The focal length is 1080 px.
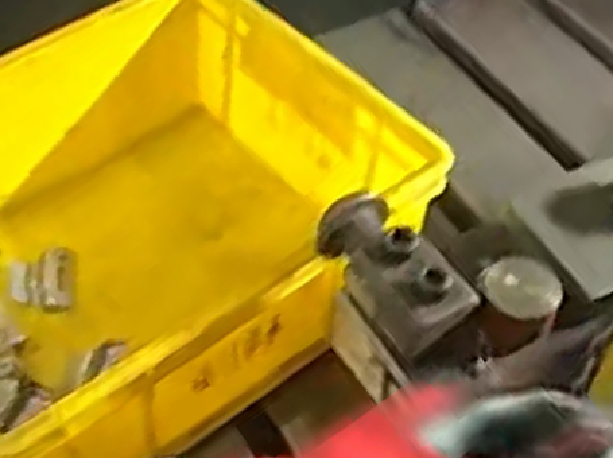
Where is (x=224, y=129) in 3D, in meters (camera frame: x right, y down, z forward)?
(-0.064, -0.077, 0.836)

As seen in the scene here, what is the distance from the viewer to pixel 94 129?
0.800 m

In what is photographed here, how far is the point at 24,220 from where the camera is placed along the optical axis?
78.1 centimetres

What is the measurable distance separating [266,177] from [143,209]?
0.304 feet

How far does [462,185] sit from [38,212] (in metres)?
0.345

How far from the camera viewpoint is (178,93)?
82.7cm

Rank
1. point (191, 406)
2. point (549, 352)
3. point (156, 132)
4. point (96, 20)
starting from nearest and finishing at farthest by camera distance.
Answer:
point (549, 352)
point (191, 406)
point (96, 20)
point (156, 132)

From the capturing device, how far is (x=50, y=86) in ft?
2.452

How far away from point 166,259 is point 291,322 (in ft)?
0.442

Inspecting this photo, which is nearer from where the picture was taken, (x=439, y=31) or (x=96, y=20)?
(x=96, y=20)

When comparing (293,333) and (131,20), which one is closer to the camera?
(293,333)

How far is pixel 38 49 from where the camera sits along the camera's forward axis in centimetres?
72.4

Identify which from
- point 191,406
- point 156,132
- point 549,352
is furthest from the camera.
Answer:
point 156,132

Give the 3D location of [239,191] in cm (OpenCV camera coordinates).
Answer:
(-4.9, -2.7, 78.7)

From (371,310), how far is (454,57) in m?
0.420

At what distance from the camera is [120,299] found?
0.751 metres

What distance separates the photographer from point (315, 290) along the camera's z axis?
67.6 centimetres

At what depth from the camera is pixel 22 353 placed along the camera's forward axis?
70.4 cm

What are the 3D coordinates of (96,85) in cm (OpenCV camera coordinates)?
(-15.2, -10.4, 77.4)

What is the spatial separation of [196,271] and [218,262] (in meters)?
0.018

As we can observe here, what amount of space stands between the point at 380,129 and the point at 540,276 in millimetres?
184

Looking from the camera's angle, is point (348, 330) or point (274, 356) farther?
point (274, 356)

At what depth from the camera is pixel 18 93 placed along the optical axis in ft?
2.402
